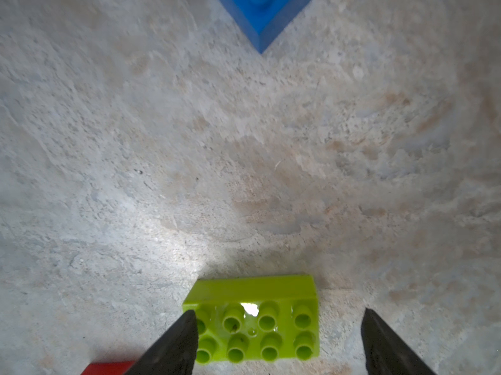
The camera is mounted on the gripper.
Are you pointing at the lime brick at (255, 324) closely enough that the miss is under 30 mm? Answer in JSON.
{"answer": true}
